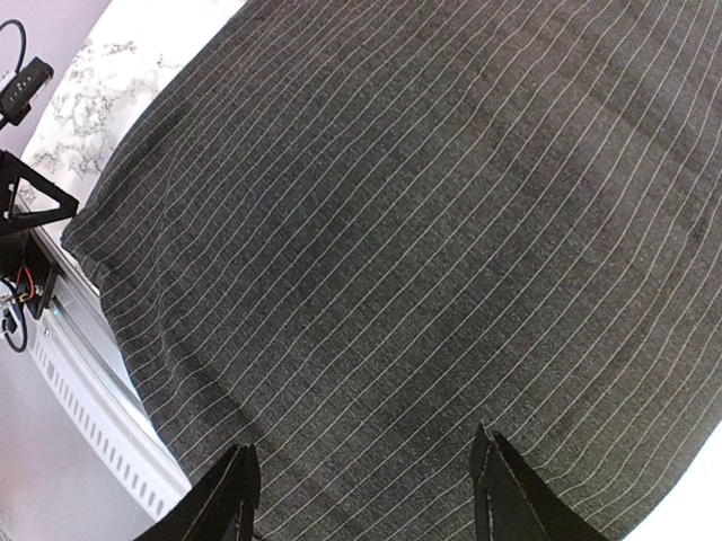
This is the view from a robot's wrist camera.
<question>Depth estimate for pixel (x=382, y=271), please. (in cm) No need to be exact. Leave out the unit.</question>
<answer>21</answer>
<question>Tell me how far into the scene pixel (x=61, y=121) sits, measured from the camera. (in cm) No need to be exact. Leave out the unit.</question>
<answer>38</answer>
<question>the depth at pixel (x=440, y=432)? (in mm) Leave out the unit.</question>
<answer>183</answer>
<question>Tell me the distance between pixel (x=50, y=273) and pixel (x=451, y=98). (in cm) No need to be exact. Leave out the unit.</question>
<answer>40</answer>
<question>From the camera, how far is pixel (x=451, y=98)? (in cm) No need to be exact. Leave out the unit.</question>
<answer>21</answer>
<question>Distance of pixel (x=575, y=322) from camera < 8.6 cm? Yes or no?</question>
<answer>no</answer>
